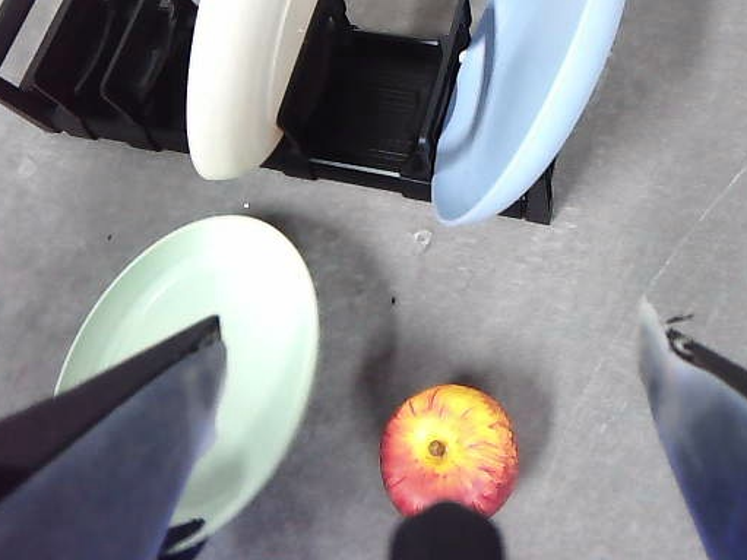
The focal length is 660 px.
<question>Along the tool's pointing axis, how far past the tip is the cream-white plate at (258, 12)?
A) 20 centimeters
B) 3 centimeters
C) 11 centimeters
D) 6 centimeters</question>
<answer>A</answer>
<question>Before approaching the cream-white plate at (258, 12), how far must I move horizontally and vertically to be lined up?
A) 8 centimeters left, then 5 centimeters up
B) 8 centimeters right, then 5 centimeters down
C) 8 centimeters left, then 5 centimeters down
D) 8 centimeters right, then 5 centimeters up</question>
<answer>A</answer>
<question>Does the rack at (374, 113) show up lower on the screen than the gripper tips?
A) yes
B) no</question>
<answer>B</answer>
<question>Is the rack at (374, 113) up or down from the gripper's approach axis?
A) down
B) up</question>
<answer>A</answer>
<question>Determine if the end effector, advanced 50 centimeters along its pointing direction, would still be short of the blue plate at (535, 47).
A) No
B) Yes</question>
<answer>A</answer>
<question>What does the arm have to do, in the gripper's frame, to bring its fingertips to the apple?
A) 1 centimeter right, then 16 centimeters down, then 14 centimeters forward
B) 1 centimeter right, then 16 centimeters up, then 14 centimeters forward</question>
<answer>A</answer>
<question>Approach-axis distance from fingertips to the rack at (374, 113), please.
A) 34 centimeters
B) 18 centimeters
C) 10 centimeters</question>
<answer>A</answer>
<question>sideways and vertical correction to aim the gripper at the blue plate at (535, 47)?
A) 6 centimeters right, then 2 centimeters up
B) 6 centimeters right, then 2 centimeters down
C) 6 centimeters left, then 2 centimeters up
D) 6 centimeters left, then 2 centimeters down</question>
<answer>A</answer>
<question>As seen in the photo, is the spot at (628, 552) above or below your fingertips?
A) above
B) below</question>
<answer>B</answer>
